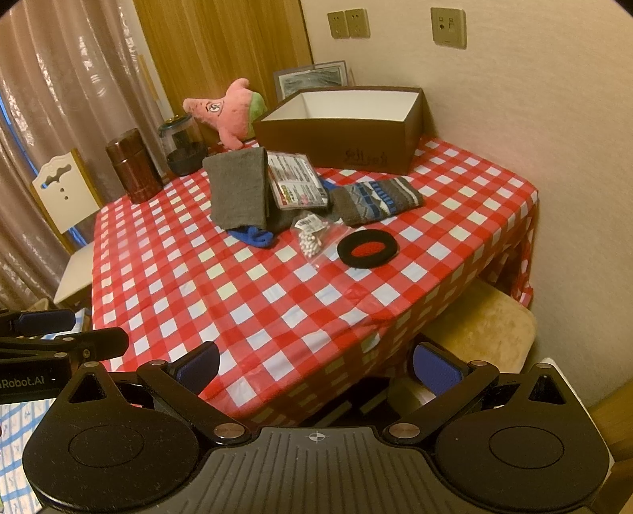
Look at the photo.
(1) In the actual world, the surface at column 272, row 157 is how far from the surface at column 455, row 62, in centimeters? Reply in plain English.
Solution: The distance from the surface at column 272, row 157 to the surface at column 455, row 62 is 43.7 centimeters.
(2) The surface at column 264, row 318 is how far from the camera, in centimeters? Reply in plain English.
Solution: The surface at column 264, row 318 sits 38.4 centimeters from the camera.
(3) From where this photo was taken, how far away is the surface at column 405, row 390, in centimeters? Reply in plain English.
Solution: The surface at column 405, row 390 lies at roughly 75.6 centimeters from the camera.
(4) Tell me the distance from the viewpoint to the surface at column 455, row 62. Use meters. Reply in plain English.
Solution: The z-distance from the camera to the surface at column 455, row 62 is 0.479 meters.
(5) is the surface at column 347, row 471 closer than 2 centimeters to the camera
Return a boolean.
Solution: false
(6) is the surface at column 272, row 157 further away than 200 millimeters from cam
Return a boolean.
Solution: true
